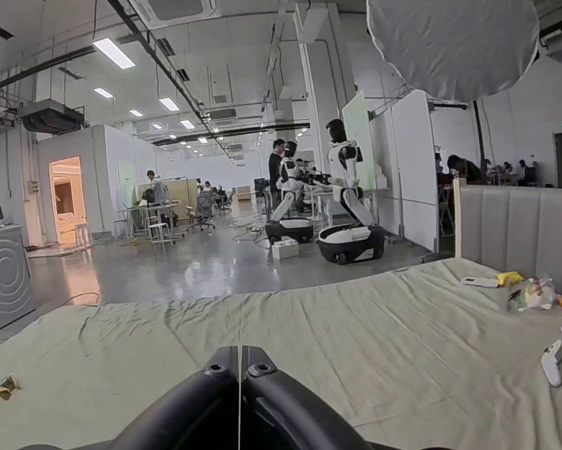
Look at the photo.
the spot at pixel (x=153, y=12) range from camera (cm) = 270.4
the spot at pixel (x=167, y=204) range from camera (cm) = 579.8
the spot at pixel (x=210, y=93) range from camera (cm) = 793.0
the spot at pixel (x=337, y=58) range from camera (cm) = 588.8
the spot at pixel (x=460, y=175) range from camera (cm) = 386.9
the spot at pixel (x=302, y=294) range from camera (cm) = 112.6
